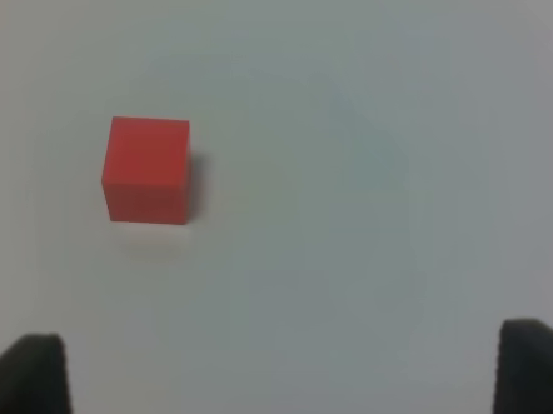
I want to know how far the red cube located at column 148, row 170 is from the camera.
Options: 121.7 cm | 82.1 cm | 55.3 cm | 37.3 cm

37.3 cm

Which one is closer up, the surface at column 532, row 59 or the surface at column 58, row 410?
Options: the surface at column 58, row 410 | the surface at column 532, row 59

the surface at column 58, row 410

What's the distance to the surface at column 473, row 196 from the camera position?
Options: 41.6 cm | 25.3 cm

41.6 cm

Which one is closer to the lens, the surface at column 367, row 342 or the surface at column 543, row 412, in this image?
Options: the surface at column 543, row 412 | the surface at column 367, row 342

the surface at column 543, row 412

So how far away from us is the surface at column 348, row 333 in this picture?
Options: 36.8 cm | 24.5 cm

36.8 cm

The surface at column 193, row 405 is how far from the camera?
Options: 34.6 cm | 67.4 cm

34.6 cm

